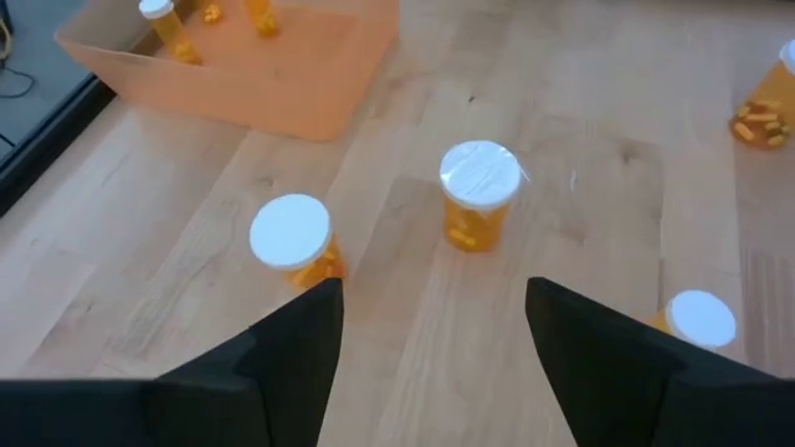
In a swap of the bottle located at (481, 169) and the white cap located at (291, 225), is the bottle located at (481, 169)'s trip across the image toward the left or right? left
In a horizontally mirrored copy of this shot, the white cap located at (291, 225) sits on which side of the bottle located at (481, 169), right or left? right
